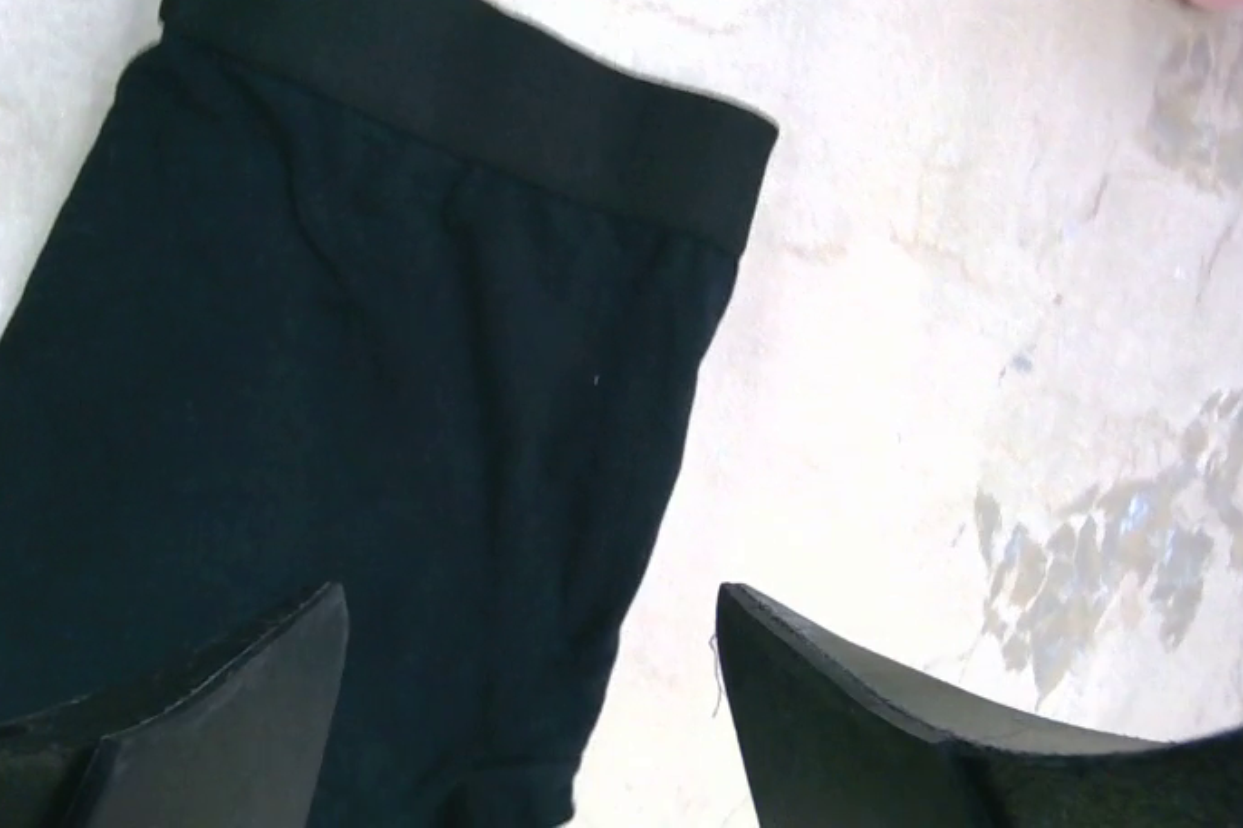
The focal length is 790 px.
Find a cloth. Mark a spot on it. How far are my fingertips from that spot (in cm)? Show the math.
Where the fingertips would meet: at (528, 597), depth ≈ 14.6 cm
Cloth: at (343, 370), depth ≈ 21.2 cm
Ahead = object depth - fingertip depth = 21.2 - 14.6 = 6.6 cm
Right of the fingertips ≈ -5.1 cm
Down from the fingertips ≈ -4.5 cm
Distance = √(ahead² + right² + down²) = √(6.6² + (-5.1)² + (-4.5)²) = 9.5 cm
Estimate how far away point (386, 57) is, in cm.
20.1
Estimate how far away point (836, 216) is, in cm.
26.0
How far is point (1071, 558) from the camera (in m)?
0.338
